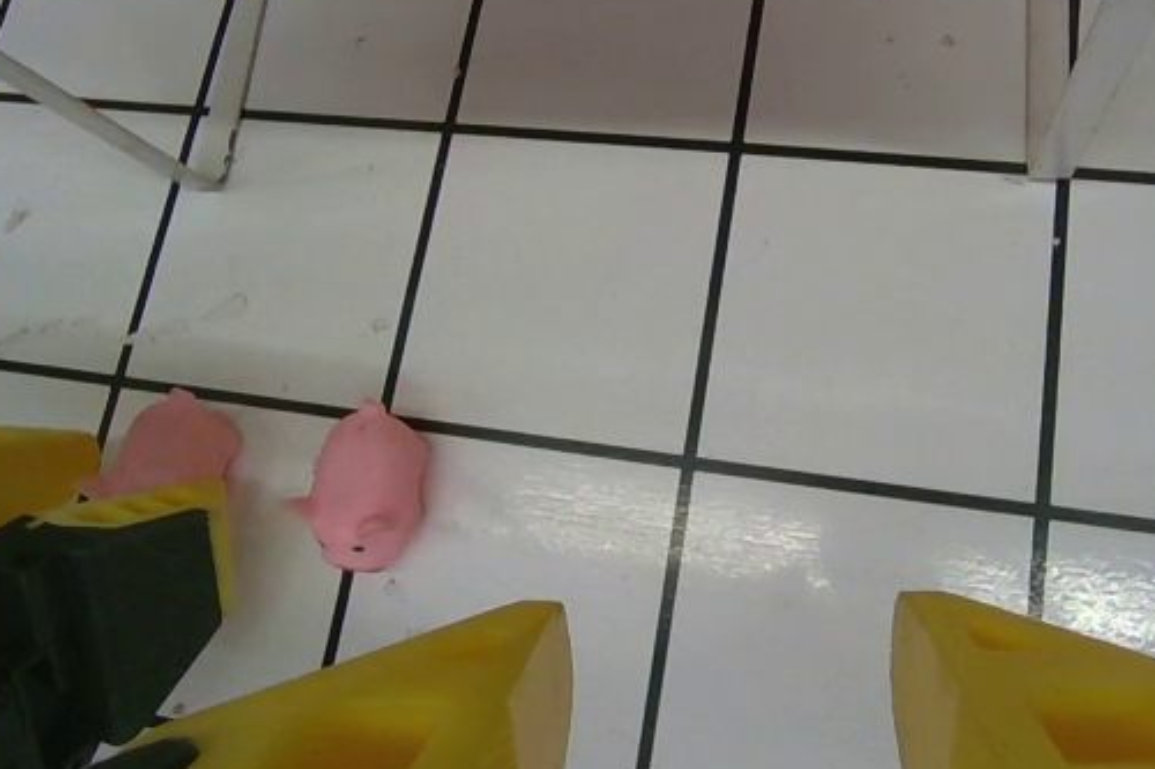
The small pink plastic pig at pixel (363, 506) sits 25.6 centimetres from the camera.
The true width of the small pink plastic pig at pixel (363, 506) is 3.4 centimetres.
